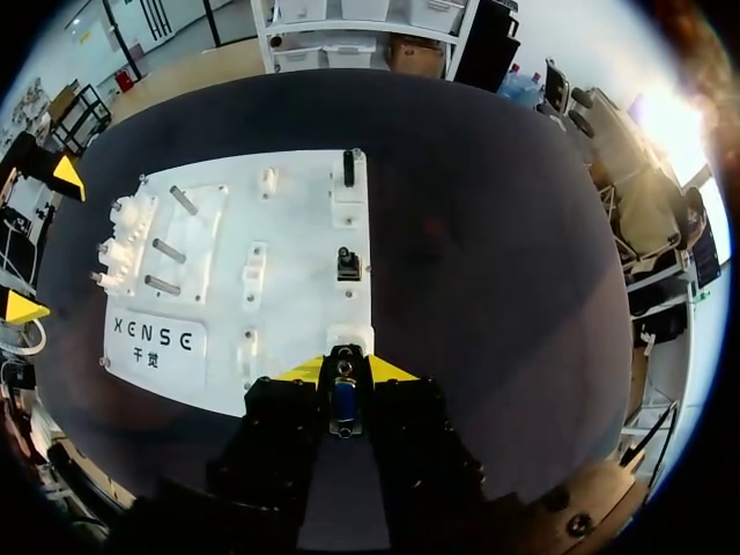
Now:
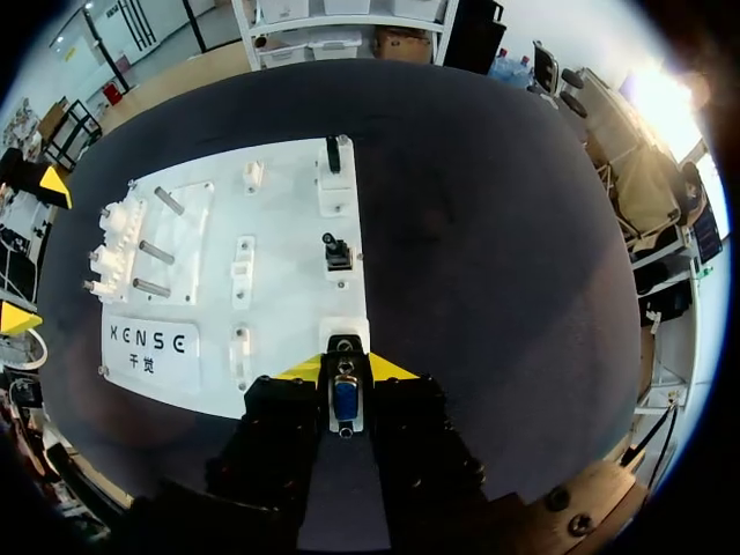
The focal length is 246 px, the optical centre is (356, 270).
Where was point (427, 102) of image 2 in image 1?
[439, 119]
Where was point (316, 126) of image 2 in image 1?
[331, 137]
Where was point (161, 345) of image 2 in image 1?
[167, 341]
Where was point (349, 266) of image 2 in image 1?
[358, 277]
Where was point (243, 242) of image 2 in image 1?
[255, 247]
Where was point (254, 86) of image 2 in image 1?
[270, 92]
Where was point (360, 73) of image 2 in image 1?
[375, 87]
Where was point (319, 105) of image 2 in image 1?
[334, 116]
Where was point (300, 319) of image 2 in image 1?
[308, 325]
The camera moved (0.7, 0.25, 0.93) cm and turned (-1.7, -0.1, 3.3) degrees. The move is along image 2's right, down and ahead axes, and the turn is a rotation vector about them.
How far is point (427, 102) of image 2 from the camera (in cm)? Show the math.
In image 1: (439, 119)
Lens distortion: too large to triangulate
Depth by eye ≈ 24.9 cm
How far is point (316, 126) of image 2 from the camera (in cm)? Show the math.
In image 1: (331, 137)
Lens distortion: too large to triangulate
Depth by eye ≈ 23.0 cm
